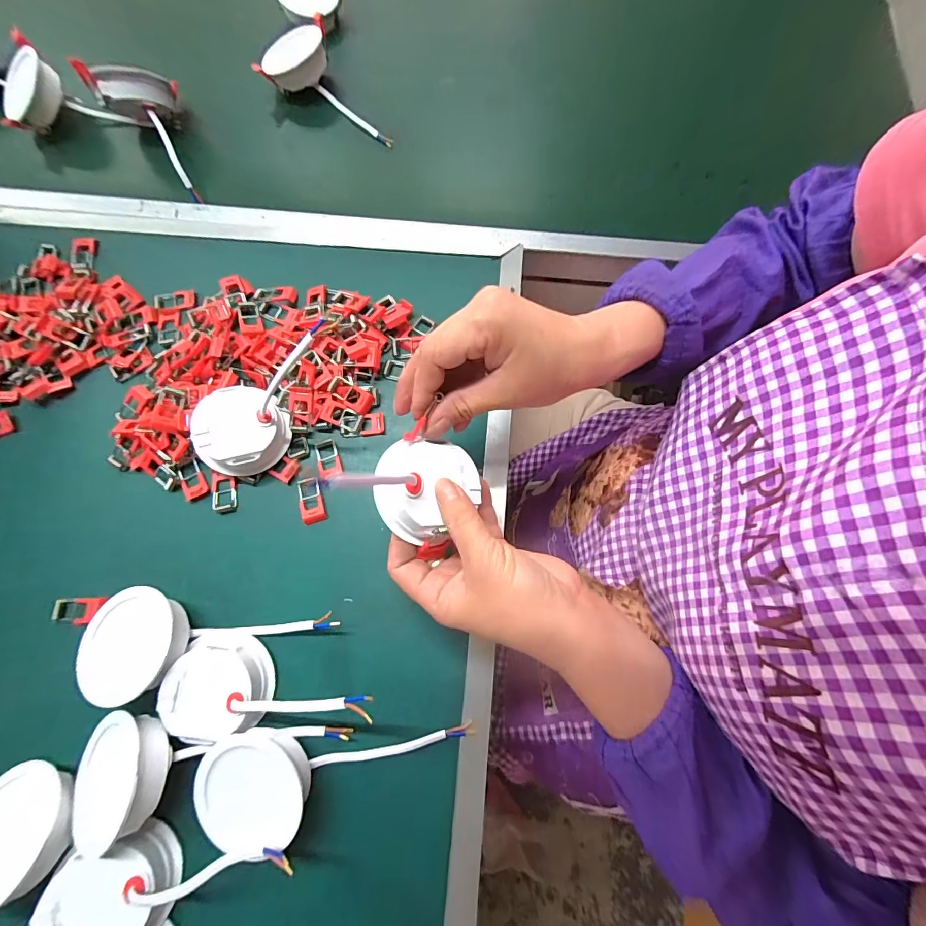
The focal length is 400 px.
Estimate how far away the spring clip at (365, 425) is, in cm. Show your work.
Opposite edges: (339, 424), (385, 424)
True span ≈ 3.9 cm
Span in pixels = 385 - 339 = 46 px
Depth = focal length * true span / span in pixels = 400 * 3.9 / 46 = 33.9 cm
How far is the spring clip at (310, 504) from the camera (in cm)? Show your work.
Opposite edges: (305, 478), (315, 524)
True span ≈ 3.8 cm
Span in pixels = sqrt((315 - 305)^2 + (524 - 478)^2) = 47 px
Depth = focal length * true span / span in pixels = 400 * 3.8 / 47 = 32.3 cm
